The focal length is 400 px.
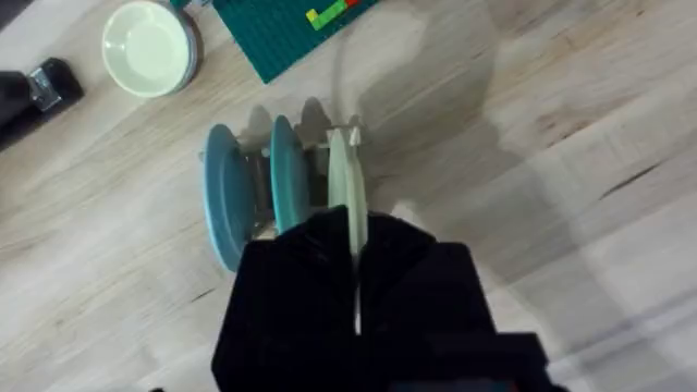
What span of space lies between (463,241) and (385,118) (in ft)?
0.425

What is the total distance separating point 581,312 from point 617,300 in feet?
0.101

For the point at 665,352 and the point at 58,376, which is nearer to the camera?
the point at 665,352

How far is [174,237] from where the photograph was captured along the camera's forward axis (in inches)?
15.65

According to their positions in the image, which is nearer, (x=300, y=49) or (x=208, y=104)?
(x=300, y=49)

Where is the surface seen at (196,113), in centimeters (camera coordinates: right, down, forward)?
(-14.5, -7.1, 36.9)

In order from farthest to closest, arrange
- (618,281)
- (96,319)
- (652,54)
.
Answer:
(96,319) > (618,281) > (652,54)

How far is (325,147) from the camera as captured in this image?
34.7cm

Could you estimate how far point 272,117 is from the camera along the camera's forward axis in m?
0.360

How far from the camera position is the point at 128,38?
35.0 centimetres

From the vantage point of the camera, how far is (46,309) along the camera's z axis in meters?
0.436

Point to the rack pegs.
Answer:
(354, 136)

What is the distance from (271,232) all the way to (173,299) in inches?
5.26

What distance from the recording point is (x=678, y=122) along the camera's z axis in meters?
0.317

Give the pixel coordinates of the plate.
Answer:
[343, 174]

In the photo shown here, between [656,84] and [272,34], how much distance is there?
31.4 centimetres

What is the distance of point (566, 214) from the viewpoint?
342 millimetres

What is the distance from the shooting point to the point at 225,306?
0.406 metres

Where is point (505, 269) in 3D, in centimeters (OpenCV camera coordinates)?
(13.6, 7.1, 35.9)
